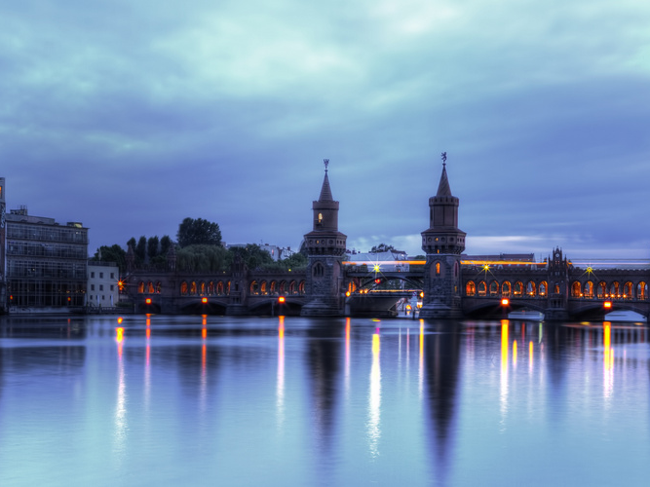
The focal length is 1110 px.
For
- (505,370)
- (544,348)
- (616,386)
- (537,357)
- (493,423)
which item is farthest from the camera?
(544,348)

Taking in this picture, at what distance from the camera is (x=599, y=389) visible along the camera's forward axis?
128ft

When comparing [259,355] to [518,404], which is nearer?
[518,404]

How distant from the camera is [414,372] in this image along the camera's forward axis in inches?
1852

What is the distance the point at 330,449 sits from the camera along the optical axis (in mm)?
24252

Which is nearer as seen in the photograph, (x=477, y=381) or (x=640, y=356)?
(x=477, y=381)

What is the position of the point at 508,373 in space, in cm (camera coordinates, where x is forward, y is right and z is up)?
(4639, 774, -549)

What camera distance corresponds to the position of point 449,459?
23.0m

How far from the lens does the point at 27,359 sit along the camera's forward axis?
5238 cm

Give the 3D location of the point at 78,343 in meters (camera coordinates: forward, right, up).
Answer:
(69.80, -15.35, -6.23)

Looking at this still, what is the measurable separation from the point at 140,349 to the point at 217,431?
37.1m

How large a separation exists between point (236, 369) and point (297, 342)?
27947 mm

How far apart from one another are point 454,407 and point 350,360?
72.2 feet

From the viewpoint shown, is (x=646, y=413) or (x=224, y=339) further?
(x=224, y=339)

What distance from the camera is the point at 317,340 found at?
78474 millimetres

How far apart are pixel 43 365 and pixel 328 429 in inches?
951

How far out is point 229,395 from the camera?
3564cm

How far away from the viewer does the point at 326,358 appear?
56.0 m

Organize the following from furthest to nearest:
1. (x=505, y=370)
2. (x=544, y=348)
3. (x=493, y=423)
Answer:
(x=544, y=348) → (x=505, y=370) → (x=493, y=423)

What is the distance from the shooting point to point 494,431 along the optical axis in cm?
2722

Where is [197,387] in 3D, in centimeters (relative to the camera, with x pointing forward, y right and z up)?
(3854, -440, -498)

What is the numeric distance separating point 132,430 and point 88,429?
1.11 metres

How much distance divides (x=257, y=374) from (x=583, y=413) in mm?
16428
